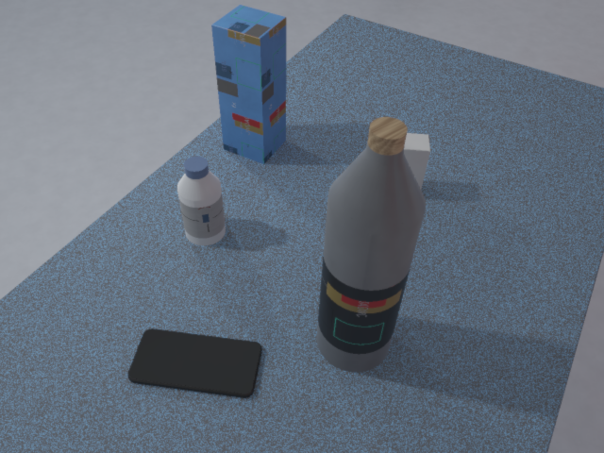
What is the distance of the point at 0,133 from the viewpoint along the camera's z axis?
236.0cm

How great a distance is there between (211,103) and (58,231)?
3.075 ft

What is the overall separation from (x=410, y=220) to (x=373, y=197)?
0.040 metres

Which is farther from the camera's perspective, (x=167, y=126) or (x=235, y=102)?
(x=167, y=126)

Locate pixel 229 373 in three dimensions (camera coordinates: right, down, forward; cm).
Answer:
(-8.1, 16.5, 62.4)

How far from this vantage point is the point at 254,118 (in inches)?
32.75

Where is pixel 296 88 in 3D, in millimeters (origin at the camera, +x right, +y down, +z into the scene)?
(-10, -260, 1044)

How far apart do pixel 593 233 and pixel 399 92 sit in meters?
0.429

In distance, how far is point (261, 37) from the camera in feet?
2.413

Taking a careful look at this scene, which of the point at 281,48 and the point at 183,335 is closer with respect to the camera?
the point at 183,335

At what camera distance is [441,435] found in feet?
1.934

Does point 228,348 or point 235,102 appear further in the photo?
point 235,102

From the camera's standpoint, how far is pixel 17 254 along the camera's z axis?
6.242 ft

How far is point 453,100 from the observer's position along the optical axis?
1.028m

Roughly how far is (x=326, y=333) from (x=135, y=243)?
313 millimetres

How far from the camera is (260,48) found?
0.743 m

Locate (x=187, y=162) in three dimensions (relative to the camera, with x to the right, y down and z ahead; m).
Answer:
(-0.144, -0.080, 0.697)

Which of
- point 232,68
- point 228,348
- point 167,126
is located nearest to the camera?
point 228,348

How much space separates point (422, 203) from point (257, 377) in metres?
0.286

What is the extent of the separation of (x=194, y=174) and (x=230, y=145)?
219mm

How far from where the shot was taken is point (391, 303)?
0.553 m

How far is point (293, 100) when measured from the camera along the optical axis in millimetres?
1015

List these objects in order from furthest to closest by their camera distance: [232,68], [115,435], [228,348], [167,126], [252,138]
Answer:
1. [167,126]
2. [252,138]
3. [232,68]
4. [228,348]
5. [115,435]
